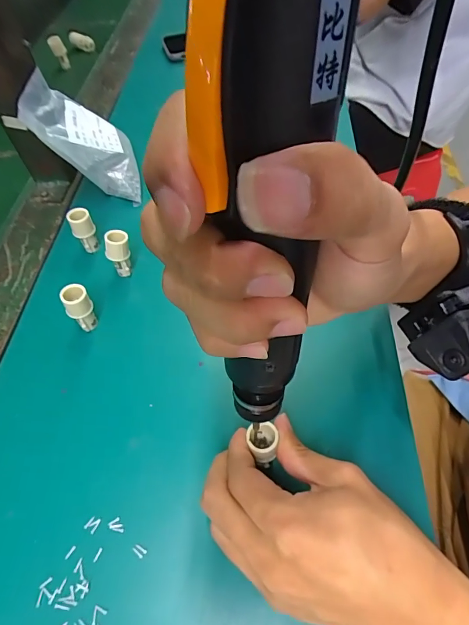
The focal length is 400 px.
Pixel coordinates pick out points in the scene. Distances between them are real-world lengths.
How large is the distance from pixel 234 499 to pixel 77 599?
10.8 centimetres

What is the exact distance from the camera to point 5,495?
0.836ft

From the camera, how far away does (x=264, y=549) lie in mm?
189

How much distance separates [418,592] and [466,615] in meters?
0.021

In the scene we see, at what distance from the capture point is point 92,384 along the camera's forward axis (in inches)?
11.82

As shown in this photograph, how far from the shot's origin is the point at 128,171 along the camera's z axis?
1.356 feet

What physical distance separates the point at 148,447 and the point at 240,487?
0.280 feet

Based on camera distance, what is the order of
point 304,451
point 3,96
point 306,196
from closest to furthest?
point 306,196
point 304,451
point 3,96

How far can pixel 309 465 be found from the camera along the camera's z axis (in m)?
0.220

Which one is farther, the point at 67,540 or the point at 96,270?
the point at 96,270

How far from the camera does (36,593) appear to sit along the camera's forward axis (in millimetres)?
225

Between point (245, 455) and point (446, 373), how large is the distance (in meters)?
0.115

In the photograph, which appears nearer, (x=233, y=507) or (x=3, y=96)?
(x=233, y=507)

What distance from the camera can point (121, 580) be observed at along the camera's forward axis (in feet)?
0.742

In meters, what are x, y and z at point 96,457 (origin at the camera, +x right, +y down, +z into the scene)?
(-0.092, 0.097, 0.266)

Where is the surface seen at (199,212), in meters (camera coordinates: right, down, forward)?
(-0.009, -0.025, 0.100)

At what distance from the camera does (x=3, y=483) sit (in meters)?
0.259

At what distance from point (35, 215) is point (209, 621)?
0.380 meters

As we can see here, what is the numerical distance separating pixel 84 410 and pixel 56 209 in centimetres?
23.1

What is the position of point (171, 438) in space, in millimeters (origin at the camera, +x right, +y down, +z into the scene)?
(-42, 85, 269)

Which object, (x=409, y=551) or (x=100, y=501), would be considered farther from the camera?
(x=100, y=501)

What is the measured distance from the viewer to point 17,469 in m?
0.265

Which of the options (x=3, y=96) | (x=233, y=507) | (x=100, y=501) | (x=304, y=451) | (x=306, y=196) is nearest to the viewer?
(x=306, y=196)
